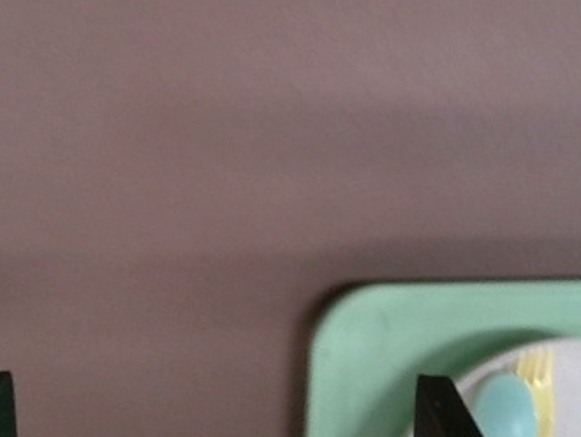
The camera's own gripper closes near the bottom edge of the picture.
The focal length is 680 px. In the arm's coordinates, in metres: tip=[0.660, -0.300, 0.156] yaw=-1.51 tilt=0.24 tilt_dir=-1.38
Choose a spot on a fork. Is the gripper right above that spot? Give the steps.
Fork: at (536, 363)
Spot straight below the gripper: (154, 275)
Gap right in the image ~ 0.195 m
Gap up in the image ~ -0.058 m
Image right, in the arm's axes = (cos(yaw), sin(yaw)) = (cos(-1.51), sin(-1.51)) = (0.061, -0.998)
Image up, in the arm's axes = (-sin(yaw), cos(yaw)) = (0.998, 0.061)
Move = gap right * image right + gap up * image up = 0.195 * (0.061, -0.998) + (-0.058) * (0.998, 0.061) = (-0.046, -0.198) m
Goal = tip + move = (0.660, -0.300) + (-0.046, -0.198) = (0.614, -0.498) m
Distance to move = sqrt((-0.046)**2 + (-0.198)**2) = 0.203 m
Lined up (within 0.02 m)? 0.203 >= 0.02, so no
